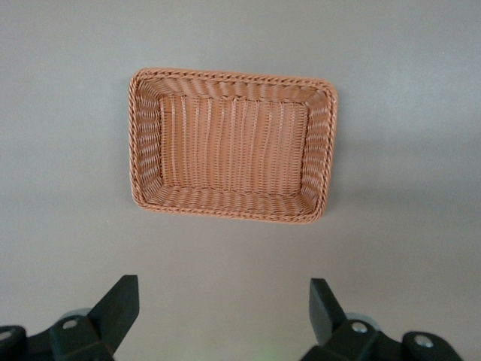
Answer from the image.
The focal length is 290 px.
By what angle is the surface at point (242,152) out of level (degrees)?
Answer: Around 0°.
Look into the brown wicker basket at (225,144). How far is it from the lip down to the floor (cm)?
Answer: Around 6.0 centimetres.
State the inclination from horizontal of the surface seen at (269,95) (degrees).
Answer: Around 63°.
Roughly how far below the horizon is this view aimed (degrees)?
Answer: Around 78°.
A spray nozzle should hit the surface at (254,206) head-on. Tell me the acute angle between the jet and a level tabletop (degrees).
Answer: Around 21°.
